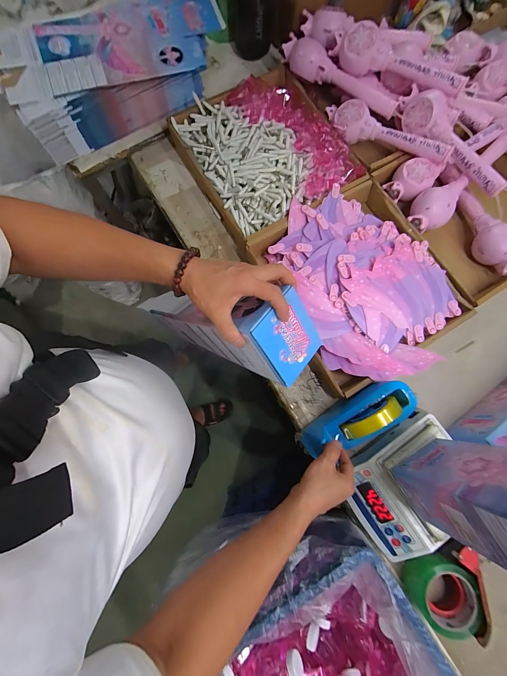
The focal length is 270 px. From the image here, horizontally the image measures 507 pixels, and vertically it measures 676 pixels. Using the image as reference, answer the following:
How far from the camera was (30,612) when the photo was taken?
0.469ft

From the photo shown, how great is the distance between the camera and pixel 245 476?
1.14m

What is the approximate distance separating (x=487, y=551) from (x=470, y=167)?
72.8cm

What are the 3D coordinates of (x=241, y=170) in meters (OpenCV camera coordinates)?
(-0.028, -0.391, 0.621)

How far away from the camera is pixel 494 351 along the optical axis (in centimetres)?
60.0

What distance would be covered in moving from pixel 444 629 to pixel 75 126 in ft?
3.93

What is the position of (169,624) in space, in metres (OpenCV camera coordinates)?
(-0.085, 0.290, 0.270)

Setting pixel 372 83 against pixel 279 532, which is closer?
pixel 279 532

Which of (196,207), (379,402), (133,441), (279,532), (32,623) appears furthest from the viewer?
(196,207)

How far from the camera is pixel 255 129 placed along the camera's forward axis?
25.31 inches

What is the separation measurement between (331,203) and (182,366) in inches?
36.85

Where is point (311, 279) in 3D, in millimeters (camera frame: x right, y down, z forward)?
(120, -120, 550)

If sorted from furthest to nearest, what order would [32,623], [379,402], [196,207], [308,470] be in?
[196,207], [379,402], [308,470], [32,623]

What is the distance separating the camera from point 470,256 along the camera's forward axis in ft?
2.09

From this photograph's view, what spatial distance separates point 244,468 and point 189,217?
3.310 ft

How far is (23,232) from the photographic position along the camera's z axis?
0.27 metres

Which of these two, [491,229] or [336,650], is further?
[491,229]

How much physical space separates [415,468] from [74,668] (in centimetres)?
44.8

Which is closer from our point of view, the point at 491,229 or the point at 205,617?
the point at 205,617

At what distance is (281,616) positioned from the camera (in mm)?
386

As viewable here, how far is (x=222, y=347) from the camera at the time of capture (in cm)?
40.3

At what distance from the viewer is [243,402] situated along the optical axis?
4.070 ft

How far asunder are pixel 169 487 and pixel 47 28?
950 millimetres
